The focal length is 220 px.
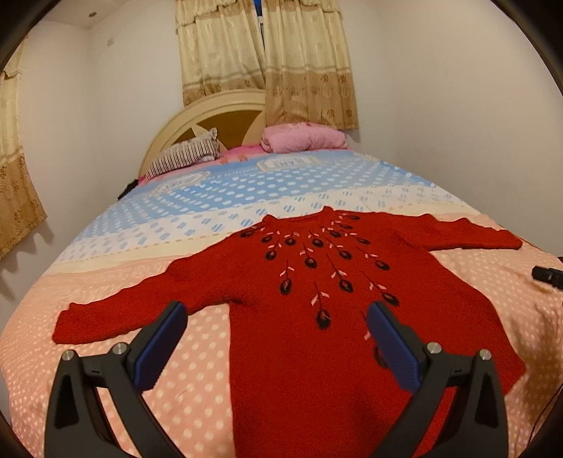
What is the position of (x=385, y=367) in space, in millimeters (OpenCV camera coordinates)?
(113, 129, 173)

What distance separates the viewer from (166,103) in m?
1.424

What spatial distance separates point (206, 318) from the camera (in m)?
0.275

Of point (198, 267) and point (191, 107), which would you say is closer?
point (198, 267)

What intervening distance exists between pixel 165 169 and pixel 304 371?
1624 mm

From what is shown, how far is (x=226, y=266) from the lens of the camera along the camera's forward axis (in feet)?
1.191

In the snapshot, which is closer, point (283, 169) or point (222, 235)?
point (222, 235)

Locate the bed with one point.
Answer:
[105,352]

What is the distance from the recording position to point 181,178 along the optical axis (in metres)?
1.119

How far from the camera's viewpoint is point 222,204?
64.0 centimetres

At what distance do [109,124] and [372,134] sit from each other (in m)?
2.551

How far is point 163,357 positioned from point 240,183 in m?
0.792

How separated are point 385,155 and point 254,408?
7.433 ft

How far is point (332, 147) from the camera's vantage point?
1.293 meters

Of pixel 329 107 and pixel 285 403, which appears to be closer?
pixel 285 403

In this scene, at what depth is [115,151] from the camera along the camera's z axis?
1532 millimetres

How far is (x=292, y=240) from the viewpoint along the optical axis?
0.415m

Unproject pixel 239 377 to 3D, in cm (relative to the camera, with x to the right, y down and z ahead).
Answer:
(-3.7, 14.1, 19.1)
